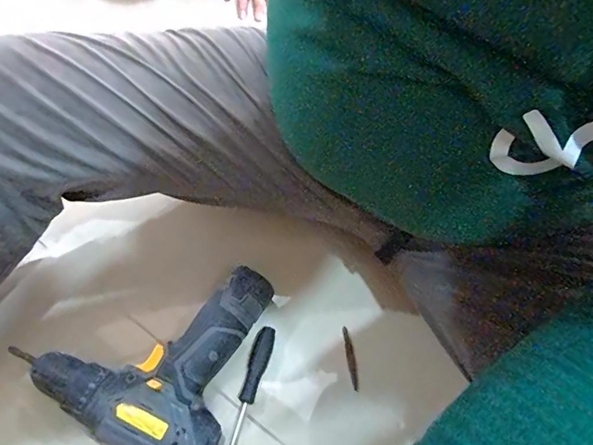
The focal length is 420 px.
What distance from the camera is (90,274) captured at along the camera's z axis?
50.4cm

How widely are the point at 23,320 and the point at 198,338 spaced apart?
0.21m

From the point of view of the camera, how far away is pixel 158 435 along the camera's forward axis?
0.37 metres

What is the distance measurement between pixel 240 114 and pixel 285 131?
0.05 meters

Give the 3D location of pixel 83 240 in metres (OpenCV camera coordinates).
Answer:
(-0.260, 0.021, 0.523)

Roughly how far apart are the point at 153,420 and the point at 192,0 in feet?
2.52

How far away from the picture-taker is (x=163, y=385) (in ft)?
1.30

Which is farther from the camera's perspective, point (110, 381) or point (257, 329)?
point (257, 329)

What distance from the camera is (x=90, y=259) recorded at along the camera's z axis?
51.0 centimetres

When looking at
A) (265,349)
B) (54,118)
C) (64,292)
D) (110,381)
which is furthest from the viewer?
(64,292)

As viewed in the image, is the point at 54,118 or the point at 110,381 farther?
the point at 110,381

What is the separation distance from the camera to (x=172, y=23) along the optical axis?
2.717 feet

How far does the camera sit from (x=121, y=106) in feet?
1.21

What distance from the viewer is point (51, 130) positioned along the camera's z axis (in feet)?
1.17

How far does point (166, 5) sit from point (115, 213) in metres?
0.51

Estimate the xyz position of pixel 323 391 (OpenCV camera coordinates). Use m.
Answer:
(0.027, 0.164, 0.425)

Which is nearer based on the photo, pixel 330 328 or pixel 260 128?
pixel 260 128

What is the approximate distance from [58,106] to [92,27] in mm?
584

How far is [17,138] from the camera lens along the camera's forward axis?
1.158ft

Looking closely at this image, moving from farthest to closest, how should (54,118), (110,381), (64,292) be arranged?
(64,292), (110,381), (54,118)

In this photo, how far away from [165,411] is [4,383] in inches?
7.11

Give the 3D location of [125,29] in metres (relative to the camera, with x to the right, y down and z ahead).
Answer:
(-0.340, -0.386, 0.820)

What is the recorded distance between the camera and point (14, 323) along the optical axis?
47.1 centimetres
